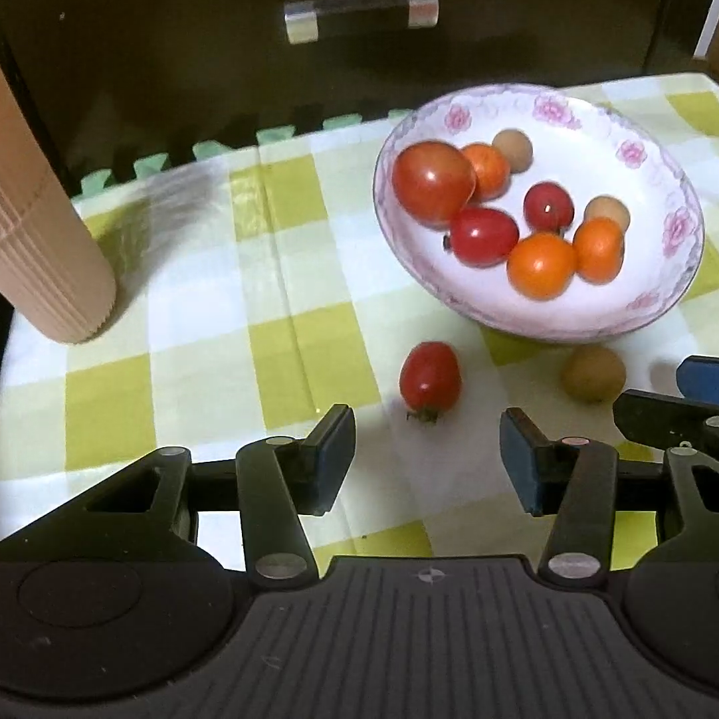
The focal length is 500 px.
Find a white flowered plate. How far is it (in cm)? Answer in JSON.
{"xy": [678, 228], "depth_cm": 24.7}
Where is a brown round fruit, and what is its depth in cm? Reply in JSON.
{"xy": [593, 374], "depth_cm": 20.8}
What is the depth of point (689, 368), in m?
0.174
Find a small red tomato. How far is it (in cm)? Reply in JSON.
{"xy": [430, 377], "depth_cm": 20.3}
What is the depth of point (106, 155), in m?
0.278
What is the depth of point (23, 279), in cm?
16.5
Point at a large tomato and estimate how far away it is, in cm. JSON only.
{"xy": [432, 183], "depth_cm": 23.0}
